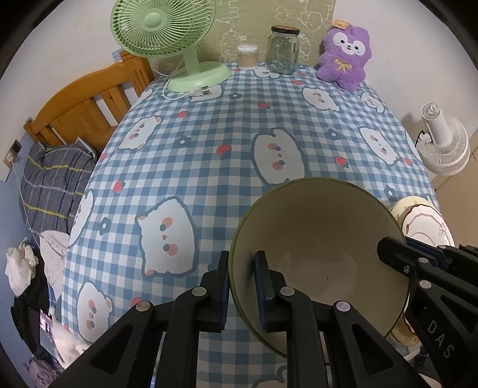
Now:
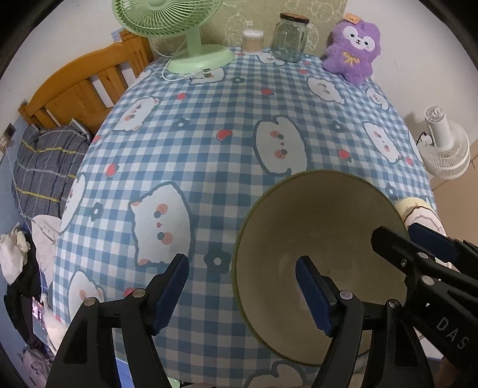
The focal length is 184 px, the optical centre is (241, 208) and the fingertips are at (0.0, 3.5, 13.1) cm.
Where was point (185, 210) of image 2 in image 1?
[188, 222]
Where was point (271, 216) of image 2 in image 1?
[265, 222]
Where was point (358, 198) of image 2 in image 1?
[352, 204]
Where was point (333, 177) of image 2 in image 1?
[325, 184]
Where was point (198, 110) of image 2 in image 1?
[198, 127]
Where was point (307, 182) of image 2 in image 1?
[299, 189]
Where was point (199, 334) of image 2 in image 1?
[204, 340]
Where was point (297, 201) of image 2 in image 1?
[289, 207]
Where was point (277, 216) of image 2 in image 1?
[271, 222]
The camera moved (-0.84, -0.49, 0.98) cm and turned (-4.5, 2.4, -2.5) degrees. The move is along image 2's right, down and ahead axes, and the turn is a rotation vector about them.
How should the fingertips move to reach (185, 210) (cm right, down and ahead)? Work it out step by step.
Same point in image 1: (188, 222)
Lens distortion: small
With the camera's turn undone = (188, 222) rotated by (4.5, -2.4, 2.5) degrees = (179, 205)
Disparity in x = 179 - 185 = -6 px, too small to triangulate
Depth by eye ≈ 20.8 cm
Right of the camera ≈ -6.5 cm
Down from the camera ≈ 0.2 cm
From the fingertips = (right, down, depth) - fingertips = (-6.5, 0.2, 20.8) - (0.0, 3.5, 13.1) = (-6.5, -3.3, 7.7) cm
Is that point where the fingertips would close? no
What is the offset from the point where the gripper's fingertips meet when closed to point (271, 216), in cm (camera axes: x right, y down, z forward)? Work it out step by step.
Same point in image 1: (265, 222)
Lens distortion: small
With the camera's turn undone = (265, 222) rotated by (4.5, -2.4, 2.5) degrees = (257, 208)
Disparity in x = 257 - 271 = -14 px
Pixels from centre = 257 - 241 = 16 px
Depth = (focal length * move right - pixels from centre * move ahead) / disparity = (184 * (-0.84) - 16 * 0.98) / (-14) = (-154.56 - 15.68) / (-14) = -170.24 / (-14) = 12.2 cm
Right of the camera = (x - centre x) * depth / focal length = (271 - 241) * 12.2 / 184 = 2.0 cm
Down from the camera = (y - centre y) * depth / focal length = (216 - 208) * 12.2 / 184 = 0.5 cm
From the fingertips = (right, down, depth) - fingertips = (2.0, 0.5, 12.2) - (0.0, 3.5, 13.1) = (2.0, -3.0, -0.9) cm
Is that point where the fingertips would close? no
